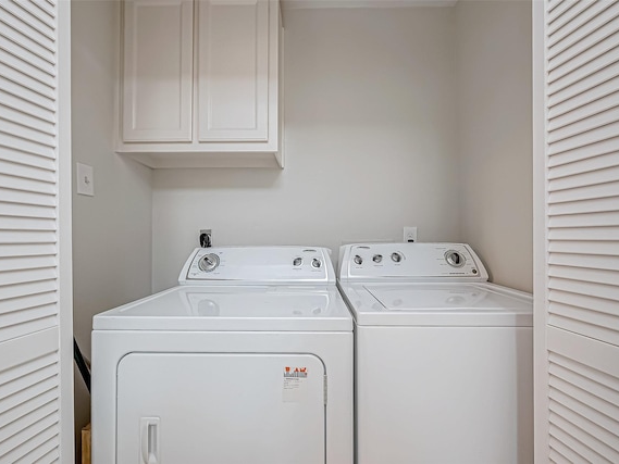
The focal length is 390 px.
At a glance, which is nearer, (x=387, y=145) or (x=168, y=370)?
(x=168, y=370)

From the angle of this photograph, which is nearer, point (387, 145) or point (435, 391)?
point (435, 391)

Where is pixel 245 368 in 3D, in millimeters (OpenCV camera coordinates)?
(-184, 391, 1114)

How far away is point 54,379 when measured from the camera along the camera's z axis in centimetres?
93

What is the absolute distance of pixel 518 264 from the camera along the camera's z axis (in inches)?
63.8

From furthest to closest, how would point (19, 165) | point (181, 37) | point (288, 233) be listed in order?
point (288, 233), point (181, 37), point (19, 165)

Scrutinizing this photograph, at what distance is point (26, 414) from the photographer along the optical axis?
2.79 feet

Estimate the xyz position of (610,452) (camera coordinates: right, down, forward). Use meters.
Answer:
(0.60, 0.44, 0.79)

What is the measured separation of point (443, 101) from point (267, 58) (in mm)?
1063

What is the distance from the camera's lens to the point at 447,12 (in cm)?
227

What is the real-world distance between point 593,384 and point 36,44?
1434 millimetres

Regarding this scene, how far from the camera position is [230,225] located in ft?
7.44

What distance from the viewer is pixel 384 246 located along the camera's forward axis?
2006 millimetres

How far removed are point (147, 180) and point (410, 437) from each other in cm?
185

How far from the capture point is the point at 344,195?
7.47 ft

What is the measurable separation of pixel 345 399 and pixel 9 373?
0.82 meters

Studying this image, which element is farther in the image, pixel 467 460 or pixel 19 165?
pixel 467 460

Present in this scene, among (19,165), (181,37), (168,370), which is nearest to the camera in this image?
(19,165)

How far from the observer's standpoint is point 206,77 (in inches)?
73.1

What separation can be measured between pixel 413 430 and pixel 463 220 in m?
1.38

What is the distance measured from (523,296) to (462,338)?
423mm

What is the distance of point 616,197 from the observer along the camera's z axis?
78 cm

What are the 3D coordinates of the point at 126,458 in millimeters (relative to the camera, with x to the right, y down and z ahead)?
(-526, 651, 1112)
